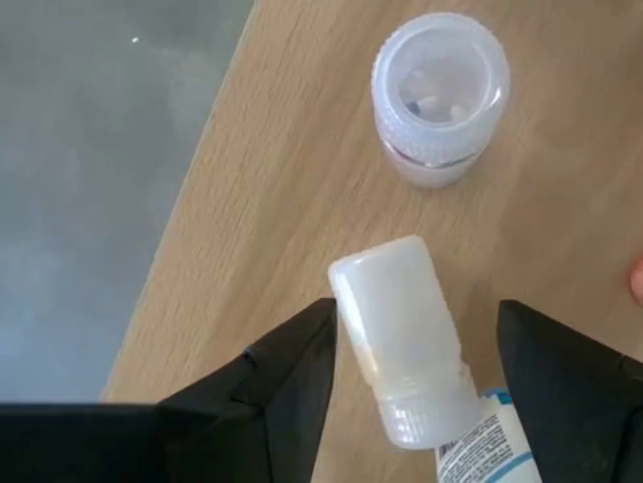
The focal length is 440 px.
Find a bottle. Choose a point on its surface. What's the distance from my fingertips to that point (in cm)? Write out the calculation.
Where the fingertips would meet: at (426, 321), depth ≈ 11.0 cm
Bottle: at (441, 74), depth ≈ 9.9 cm
Forward = object depth - fingertip depth = 9.9 - 11.0 = -1.1 cm
Right of the fingertips ≈ 0.2 cm
Down from the fingertips ≈ -5.8 cm
Total distance = √(forward² + right² + down²) = √((-1.1)² + 0.2² + (-5.8)²) = 5.9 cm
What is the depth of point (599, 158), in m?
0.150
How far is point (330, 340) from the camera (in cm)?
9.4
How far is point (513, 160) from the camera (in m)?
0.153
